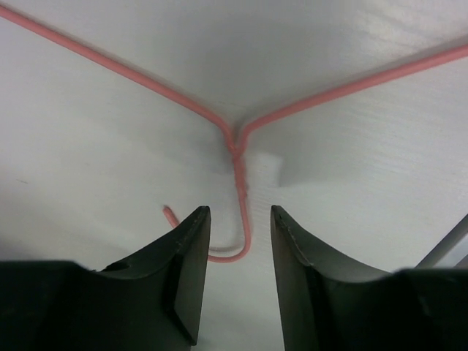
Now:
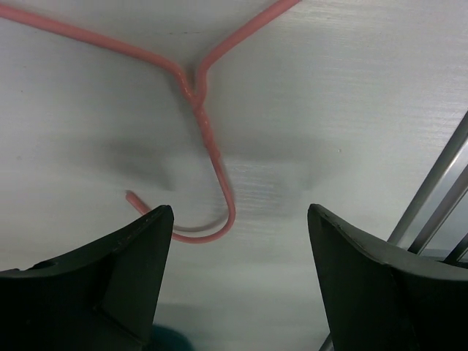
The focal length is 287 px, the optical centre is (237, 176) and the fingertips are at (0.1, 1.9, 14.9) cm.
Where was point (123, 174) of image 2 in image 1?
[164, 189]
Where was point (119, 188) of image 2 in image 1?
[159, 202]
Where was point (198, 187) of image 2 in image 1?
[224, 215]
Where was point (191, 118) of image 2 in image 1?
[229, 165]
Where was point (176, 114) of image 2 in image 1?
[218, 158]
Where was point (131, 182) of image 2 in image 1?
[168, 197]
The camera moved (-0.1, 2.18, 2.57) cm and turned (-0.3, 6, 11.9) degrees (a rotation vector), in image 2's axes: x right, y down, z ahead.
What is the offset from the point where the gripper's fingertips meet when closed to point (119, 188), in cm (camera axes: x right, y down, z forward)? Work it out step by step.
Same point in image 1: (159, 202)
Lens distortion: small
With the camera's turn undone = (159, 202) rotated by (0.3, -6, -11.9) degrees = (133, 221)
Disparity in y = 221 - 188 = 33 px
Pixels from centre = 221 - 176 = 45 px
Depth = (focal length * move down - pixels from centre * move ahead) / disparity = (287 * 2.18 - 45 * 2.57) / 33 = (625.66 - 115.65) / 33 = 510.01 / 33 = 15.5 cm
Right of the camera = (x - centre x) * depth / focal length = (119 - 237) * 15.5 / 287 = -6.4 cm
Down from the camera = (y - centre y) * depth / focal length = (188 - 176) * 15.5 / 287 = 0.6 cm
From the fingertips = (right, down, depth) - fingertips = (-6.4, 0.6, 15.5) - (0.1, 1.9, 14.9) = (-6.5, -1.3, 0.6) cm
Between the fingers? no
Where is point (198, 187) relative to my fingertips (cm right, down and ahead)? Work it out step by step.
Same point in image 1: (224, 215)
Lens distortion: small
With the camera's turn undone = (224, 215) rotated by (0.3, -6, -11.9) degrees = (202, 219)
Disparity in y = 219 - 187 = 32 px
Pixels from centre = 219 - 176 = 43 px
Depth = (focal length * move down - pixels from centre * move ahead) / disparity = (287 * 2.18 - 43 * 2.57) / 32 = (625.66 - 110.51) / 32 = 515.15 / 32 = 16.1 cm
Right of the camera = (x - centre x) * depth / focal length = (198 - 237) * 16.1 / 287 = -2.2 cm
Down from the camera = (y - centre y) * depth / focal length = (187 - 176) * 16.1 / 287 = 0.6 cm
From the fingertips = (right, down, depth) - fingertips = (-2.2, 0.6, 16.1) - (0.1, 1.9, 14.9) = (-2.3, -1.3, 1.2) cm
Between the fingers? no
